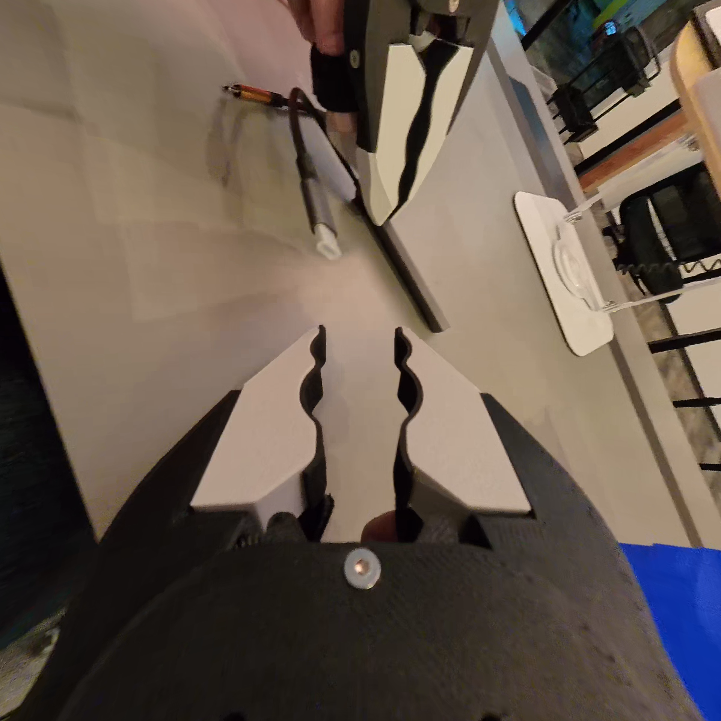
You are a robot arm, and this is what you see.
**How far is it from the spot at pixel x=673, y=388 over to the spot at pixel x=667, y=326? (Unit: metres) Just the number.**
0.85

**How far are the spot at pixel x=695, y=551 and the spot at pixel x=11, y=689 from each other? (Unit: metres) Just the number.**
0.63

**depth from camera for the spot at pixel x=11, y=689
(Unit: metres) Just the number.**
0.30

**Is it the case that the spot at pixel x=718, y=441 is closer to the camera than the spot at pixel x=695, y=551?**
no

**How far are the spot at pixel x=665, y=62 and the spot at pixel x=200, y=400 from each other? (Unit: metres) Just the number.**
4.51

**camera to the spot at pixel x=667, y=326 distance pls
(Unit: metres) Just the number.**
3.42

